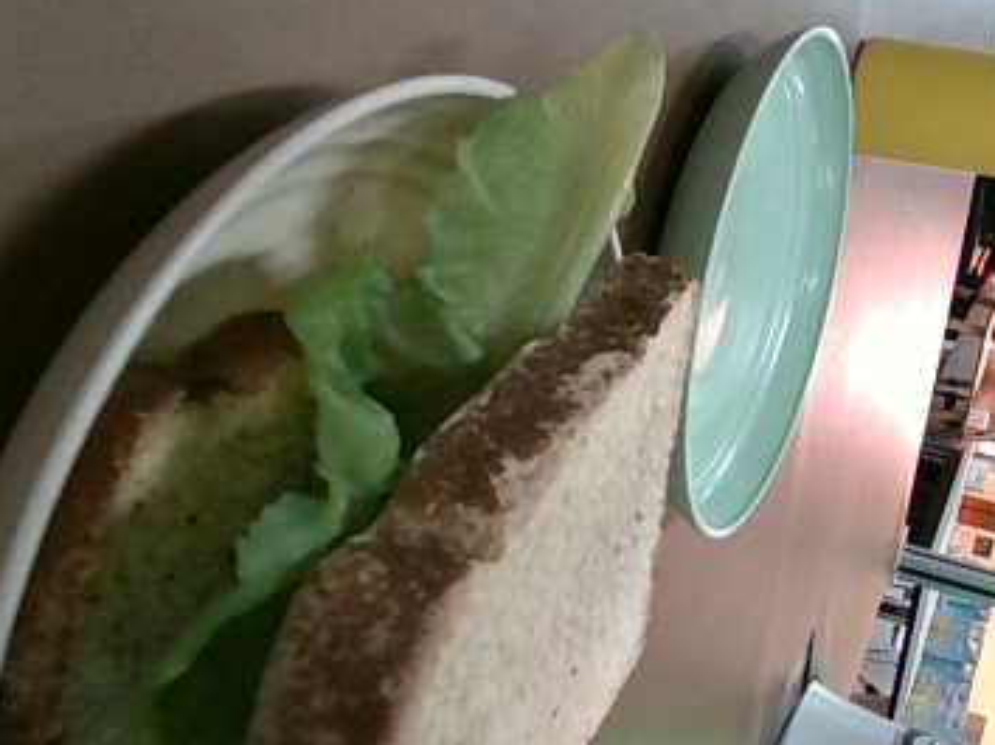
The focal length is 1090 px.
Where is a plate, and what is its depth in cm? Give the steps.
Location: (757, 209)
Edge pixels: (699, 528), (788, 38)
Span in the image = √((788 - 699)² + (528 - 38)²) = 498 px
Physical span ≈ 18.7 cm
Depth = focal length × physical span / span in the image = 1090 × 18.7 / 498 = 40.9 cm
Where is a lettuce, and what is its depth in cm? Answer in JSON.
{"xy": [521, 220], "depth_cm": 20.7}
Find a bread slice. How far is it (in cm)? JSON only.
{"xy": [459, 650], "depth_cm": 14.6}
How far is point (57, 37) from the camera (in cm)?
14.7
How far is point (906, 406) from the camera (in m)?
1.200
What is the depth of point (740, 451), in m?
0.488
